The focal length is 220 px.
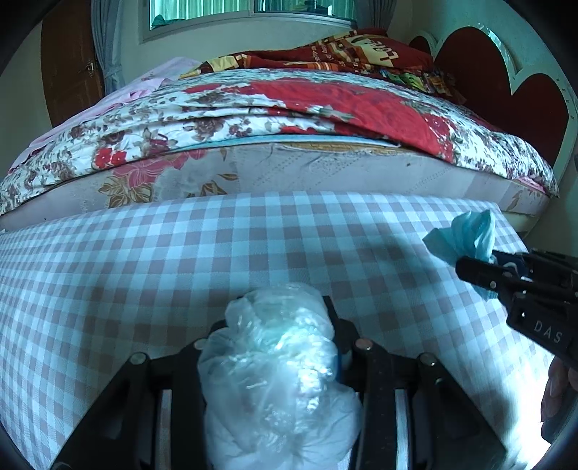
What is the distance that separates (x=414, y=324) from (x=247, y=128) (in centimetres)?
25.7

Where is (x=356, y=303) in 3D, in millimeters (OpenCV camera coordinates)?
(51, 40, 144)

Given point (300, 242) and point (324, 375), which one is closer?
point (324, 375)

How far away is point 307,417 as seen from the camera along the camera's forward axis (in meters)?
0.055

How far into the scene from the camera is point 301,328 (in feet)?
0.270

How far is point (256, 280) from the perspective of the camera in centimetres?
15.7

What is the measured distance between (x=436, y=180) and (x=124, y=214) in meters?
0.433

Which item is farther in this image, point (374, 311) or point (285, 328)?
point (374, 311)

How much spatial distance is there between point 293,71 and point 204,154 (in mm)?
522

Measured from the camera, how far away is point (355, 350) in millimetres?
77

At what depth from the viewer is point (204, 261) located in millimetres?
167

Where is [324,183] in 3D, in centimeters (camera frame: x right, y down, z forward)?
(5.5, -8.0, 27.5)

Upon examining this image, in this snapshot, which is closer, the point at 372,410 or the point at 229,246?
the point at 372,410

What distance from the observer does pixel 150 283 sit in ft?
0.494

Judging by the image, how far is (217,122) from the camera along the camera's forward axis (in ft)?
0.743

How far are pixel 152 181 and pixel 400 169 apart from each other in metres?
0.342

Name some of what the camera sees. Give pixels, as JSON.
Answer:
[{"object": "crumpled clear plastic bag", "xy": [278, 368]}]

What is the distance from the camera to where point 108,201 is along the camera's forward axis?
26.3 centimetres
